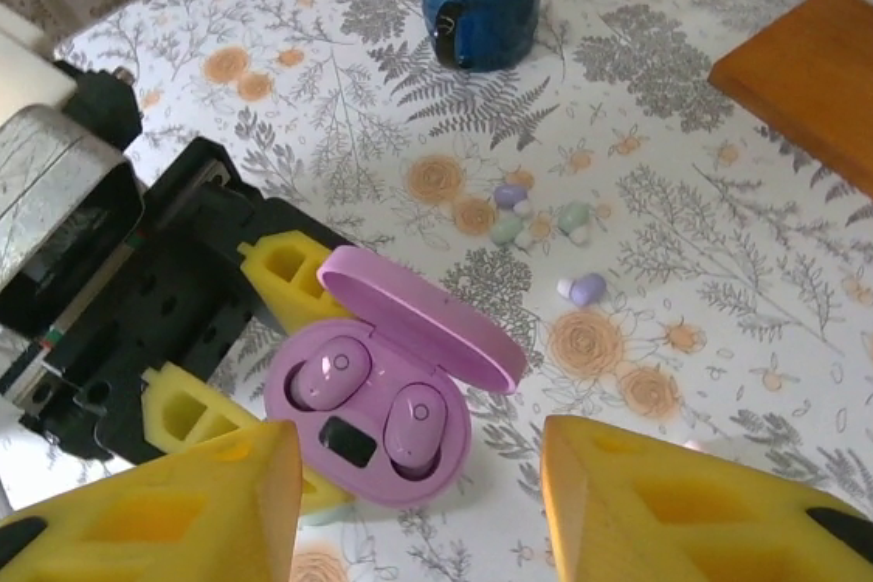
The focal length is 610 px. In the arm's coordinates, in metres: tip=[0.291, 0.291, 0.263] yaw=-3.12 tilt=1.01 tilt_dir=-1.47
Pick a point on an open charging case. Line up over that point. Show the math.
Open charging case: at (388, 387)
Spot straight below the gripper: (485, 553)
Gap right in the image ~ -0.016 m
Gap up in the image ~ 0.030 m
Image right, in the arm's axes = (cos(yaw), sin(yaw)) = (cos(-3.12), sin(-3.12)) = (-1.000, -0.022)
Image up, in the arm's axes = (-sin(yaw), cos(yaw)) = (0.022, -1.000)
Move = gap right * image right + gap up * image up = -0.016 * (-1.000, -0.022) + 0.030 * (0.022, -1.000) = (0.017, -0.030) m
New position = tip + move = (0.291, 0.291) + (0.017, -0.030) = (0.308, 0.261) m
Length of the move = sqrt(0.017**2 + (-0.030)**2) = 0.034 m
Already lined up (within 0.02 m)? 0.034 >= 0.02, so no
